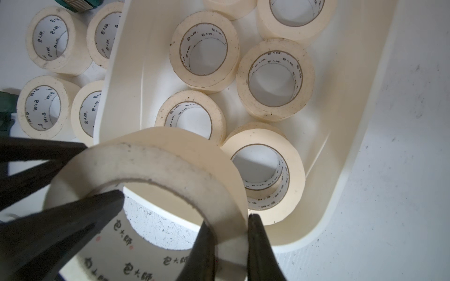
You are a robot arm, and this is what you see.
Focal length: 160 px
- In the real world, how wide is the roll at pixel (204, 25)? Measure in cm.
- Looks like 11.8 centimetres.
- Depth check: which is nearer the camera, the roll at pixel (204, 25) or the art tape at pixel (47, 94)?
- The roll, I think.
